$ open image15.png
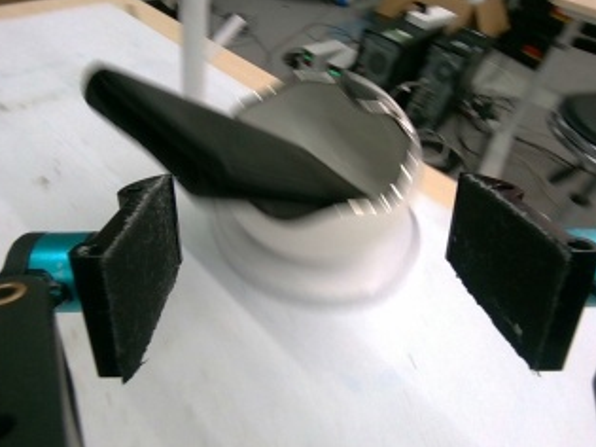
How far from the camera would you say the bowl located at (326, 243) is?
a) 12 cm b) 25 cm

b

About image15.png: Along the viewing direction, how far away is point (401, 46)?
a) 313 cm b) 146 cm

b

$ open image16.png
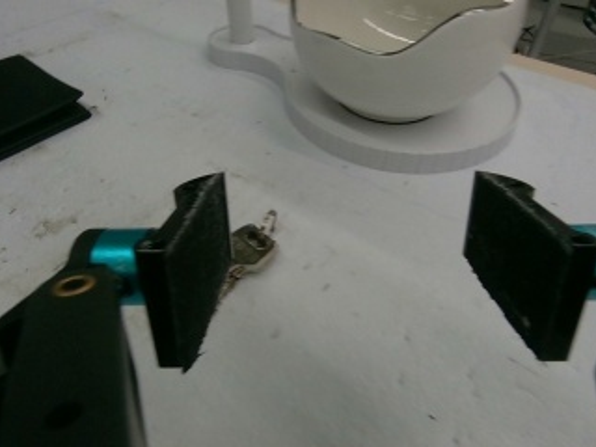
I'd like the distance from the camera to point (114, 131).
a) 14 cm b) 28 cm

b

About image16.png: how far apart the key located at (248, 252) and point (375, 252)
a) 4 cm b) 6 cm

b

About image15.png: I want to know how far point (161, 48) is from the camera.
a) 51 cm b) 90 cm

a

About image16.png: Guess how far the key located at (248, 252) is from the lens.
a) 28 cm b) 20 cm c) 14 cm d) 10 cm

b

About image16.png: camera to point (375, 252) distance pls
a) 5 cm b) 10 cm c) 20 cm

c

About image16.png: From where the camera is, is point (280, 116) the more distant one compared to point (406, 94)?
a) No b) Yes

b

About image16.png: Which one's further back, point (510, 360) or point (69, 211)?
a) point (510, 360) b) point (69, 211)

b

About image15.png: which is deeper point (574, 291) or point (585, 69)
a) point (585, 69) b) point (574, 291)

a

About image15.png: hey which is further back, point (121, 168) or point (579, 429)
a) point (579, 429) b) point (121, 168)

b

